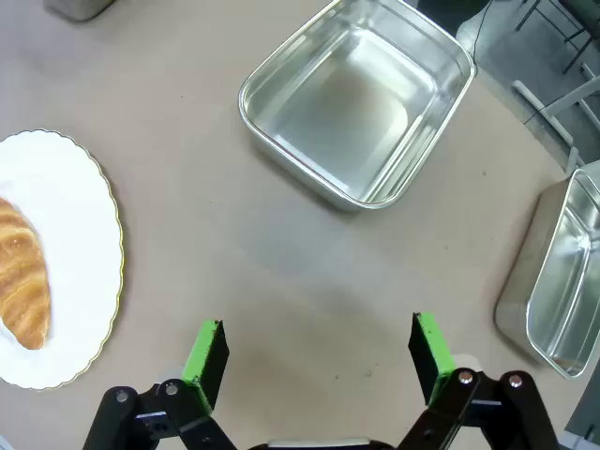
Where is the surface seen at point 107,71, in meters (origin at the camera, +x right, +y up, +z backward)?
(-0.178, 0.148, -0.251)

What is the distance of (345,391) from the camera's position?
0.806ft

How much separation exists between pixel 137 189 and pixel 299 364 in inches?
7.28

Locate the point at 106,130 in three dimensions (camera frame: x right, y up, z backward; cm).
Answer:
(-16.5, 8.6, -24.5)

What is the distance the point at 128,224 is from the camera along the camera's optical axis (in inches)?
9.43

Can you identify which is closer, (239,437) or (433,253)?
(239,437)

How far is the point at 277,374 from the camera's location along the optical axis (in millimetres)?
241

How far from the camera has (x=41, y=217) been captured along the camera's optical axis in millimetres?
223

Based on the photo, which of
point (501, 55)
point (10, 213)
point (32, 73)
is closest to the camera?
point (10, 213)

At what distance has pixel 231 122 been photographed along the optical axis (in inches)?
10.23

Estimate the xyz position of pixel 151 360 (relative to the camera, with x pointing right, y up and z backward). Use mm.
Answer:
(-114, -98, -229)

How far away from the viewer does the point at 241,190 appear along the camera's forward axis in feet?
0.83

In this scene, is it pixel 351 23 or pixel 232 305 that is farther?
pixel 351 23

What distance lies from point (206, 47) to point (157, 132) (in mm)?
92

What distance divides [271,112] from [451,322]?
233 millimetres

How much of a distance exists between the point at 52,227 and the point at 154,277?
100mm

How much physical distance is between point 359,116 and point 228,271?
0.17m

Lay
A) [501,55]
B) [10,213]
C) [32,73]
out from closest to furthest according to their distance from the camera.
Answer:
[10,213]
[32,73]
[501,55]

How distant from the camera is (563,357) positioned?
0.834 ft

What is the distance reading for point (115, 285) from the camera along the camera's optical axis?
21.9 cm

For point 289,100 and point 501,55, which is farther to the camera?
point 501,55

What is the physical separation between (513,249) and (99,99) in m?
0.41

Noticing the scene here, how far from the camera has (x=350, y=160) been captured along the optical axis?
26.8 centimetres
